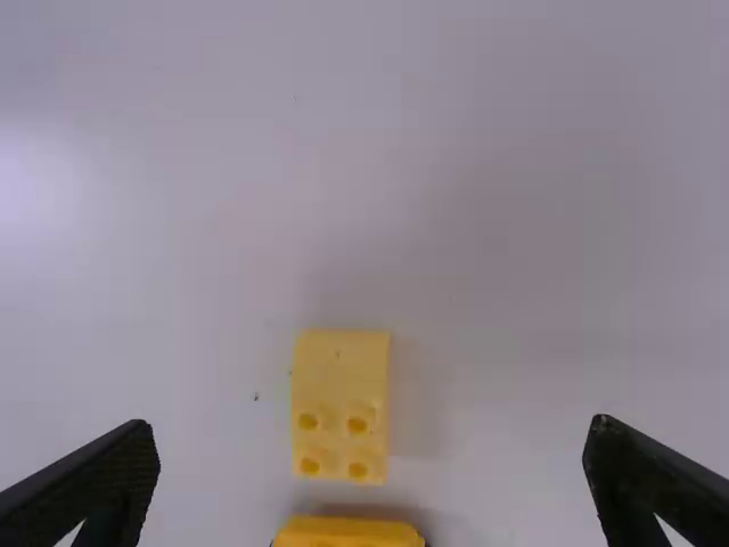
Prompt: What side-to-side motion aligns the claw with the pale yellow block at (x=340, y=399)? No need to be exact.
Response: left 1 cm

Prompt: Along the gripper's pointing direction, how far is the fingertip plane from the pale yellow block at (x=340, y=399)? No need to be exact.
Response: 4 cm

